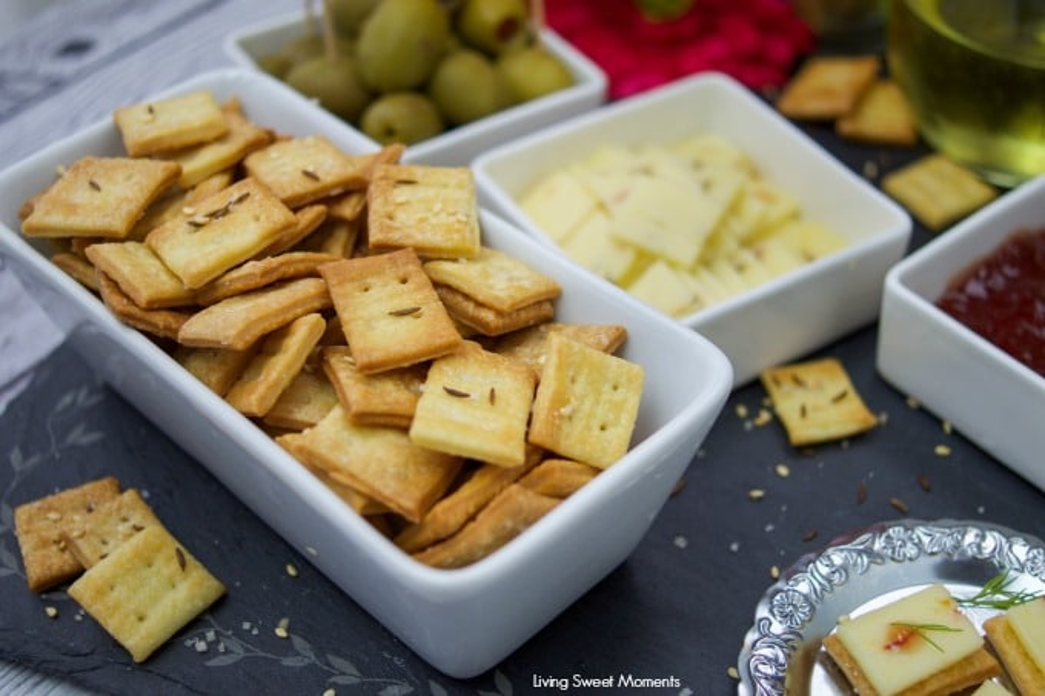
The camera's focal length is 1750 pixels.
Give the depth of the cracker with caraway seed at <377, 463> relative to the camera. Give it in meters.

0.411 meters

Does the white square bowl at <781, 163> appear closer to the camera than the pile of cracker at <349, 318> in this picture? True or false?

False

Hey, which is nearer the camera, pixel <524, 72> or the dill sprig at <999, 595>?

The dill sprig at <999, 595>

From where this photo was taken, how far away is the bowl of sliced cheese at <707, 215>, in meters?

0.548 meters

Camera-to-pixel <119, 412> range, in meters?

0.525 meters

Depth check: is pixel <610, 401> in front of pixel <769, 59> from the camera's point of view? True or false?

True

